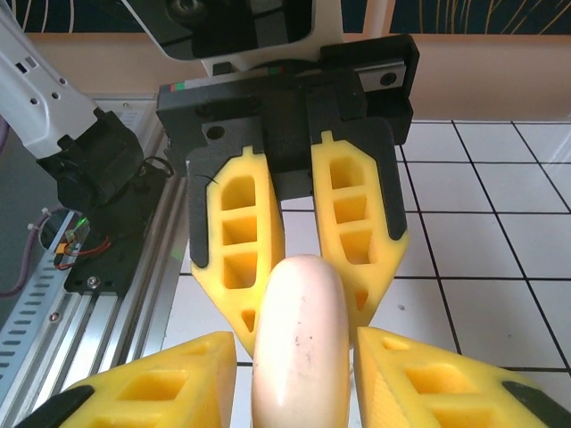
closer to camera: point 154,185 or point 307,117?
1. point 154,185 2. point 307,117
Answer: 2
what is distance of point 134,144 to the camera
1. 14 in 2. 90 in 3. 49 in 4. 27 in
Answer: 1
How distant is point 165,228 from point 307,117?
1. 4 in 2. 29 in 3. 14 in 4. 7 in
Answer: 3
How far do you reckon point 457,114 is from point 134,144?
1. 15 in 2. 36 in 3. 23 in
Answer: 3
